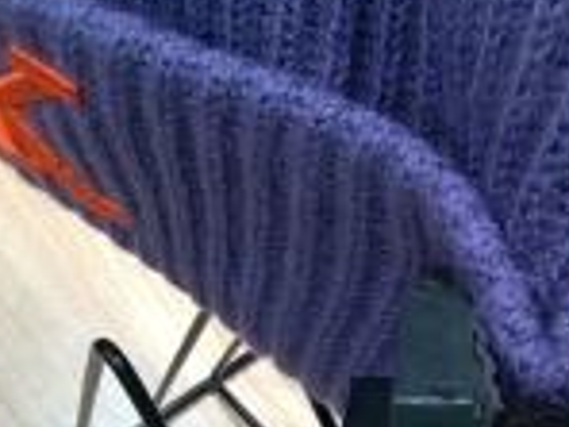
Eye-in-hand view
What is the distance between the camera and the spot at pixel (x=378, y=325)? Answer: 10.4 cm.
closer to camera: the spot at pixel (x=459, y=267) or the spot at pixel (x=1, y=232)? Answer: The spot at pixel (x=459, y=267).
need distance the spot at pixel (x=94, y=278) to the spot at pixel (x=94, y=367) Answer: 5.5 cm.
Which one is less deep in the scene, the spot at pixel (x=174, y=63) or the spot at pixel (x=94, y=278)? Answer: The spot at pixel (x=174, y=63).
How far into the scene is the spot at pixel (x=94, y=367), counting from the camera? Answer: 36.3 cm.
